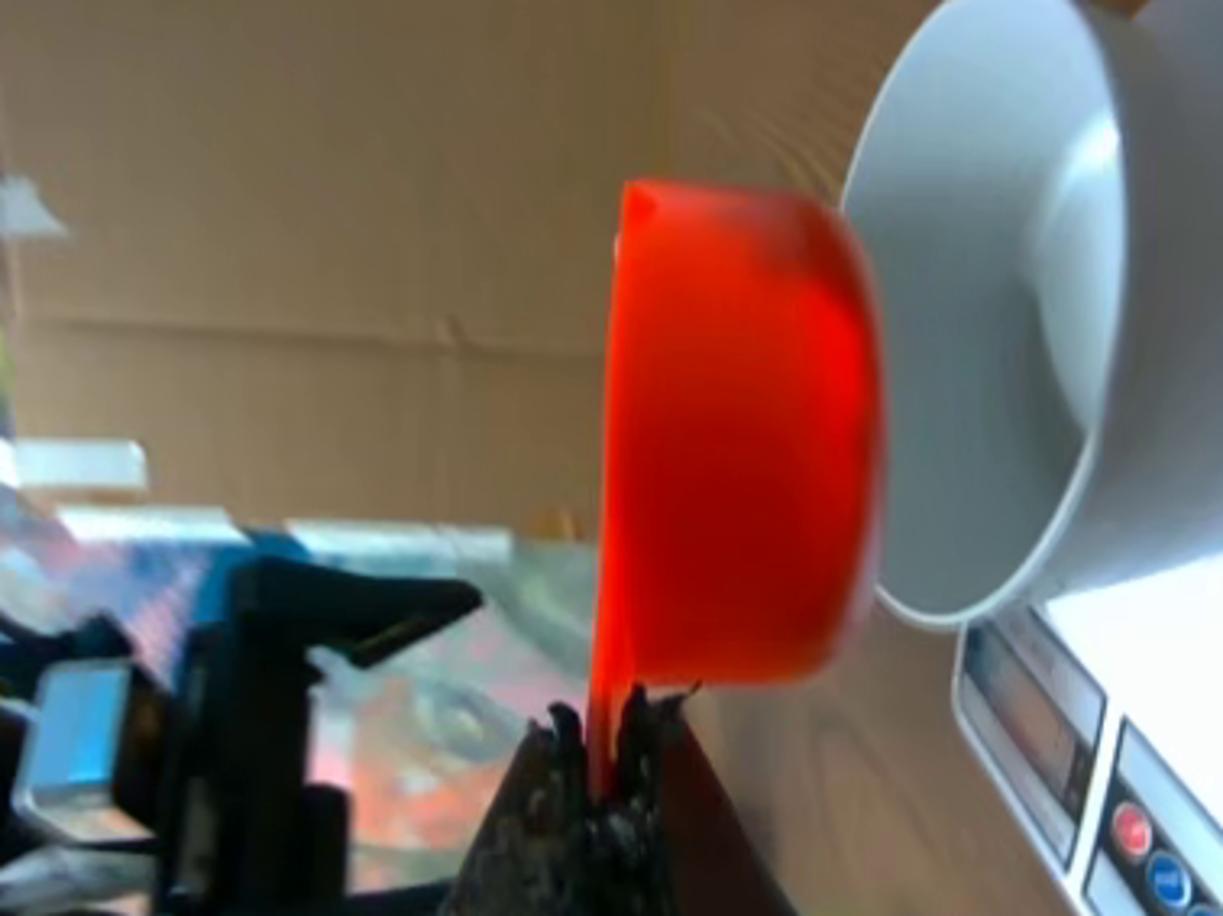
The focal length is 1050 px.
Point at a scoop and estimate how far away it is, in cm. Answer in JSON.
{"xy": [739, 477], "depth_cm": 9.4}
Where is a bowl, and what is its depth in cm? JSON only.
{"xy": [1085, 189], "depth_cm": 22.1}
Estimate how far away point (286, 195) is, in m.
0.950
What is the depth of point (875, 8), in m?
0.462
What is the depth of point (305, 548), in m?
1.086
